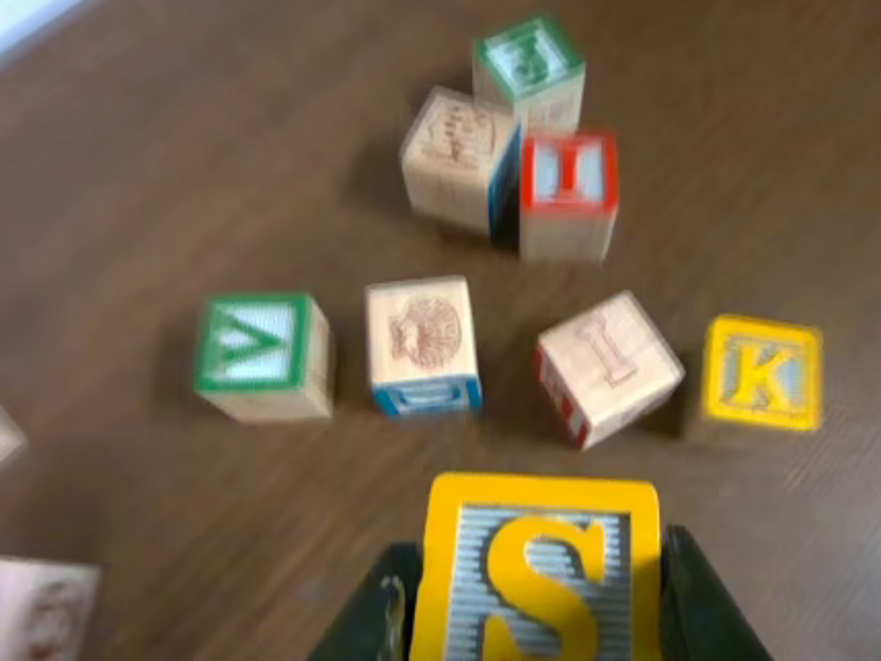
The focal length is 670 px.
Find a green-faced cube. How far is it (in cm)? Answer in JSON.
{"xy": [267, 347], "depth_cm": 19.1}
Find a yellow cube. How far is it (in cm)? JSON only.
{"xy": [537, 604], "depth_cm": 8.2}
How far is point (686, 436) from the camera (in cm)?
20.7
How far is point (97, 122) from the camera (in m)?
0.260
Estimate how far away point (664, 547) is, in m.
0.089
